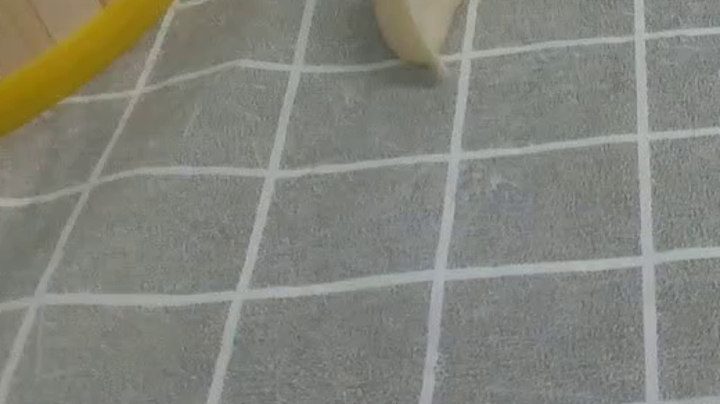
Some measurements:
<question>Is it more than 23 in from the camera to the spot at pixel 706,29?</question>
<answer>no</answer>
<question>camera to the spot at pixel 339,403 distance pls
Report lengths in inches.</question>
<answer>11.0 in.</answer>
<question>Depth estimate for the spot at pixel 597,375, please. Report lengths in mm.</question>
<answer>Approximately 265 mm.</answer>
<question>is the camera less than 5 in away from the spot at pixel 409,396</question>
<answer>no</answer>
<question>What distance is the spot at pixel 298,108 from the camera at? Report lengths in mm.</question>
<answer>Roughly 353 mm.</answer>
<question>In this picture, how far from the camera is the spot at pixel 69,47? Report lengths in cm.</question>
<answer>Roughly 38.1 cm.</answer>
